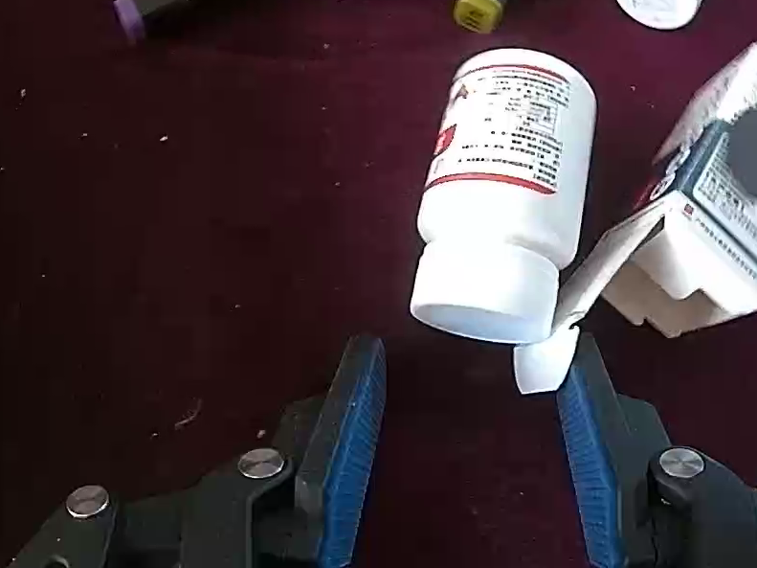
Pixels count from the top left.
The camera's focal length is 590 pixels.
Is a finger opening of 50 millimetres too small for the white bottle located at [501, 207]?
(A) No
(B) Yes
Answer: (A)
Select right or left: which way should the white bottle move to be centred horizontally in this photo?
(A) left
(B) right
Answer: (A)
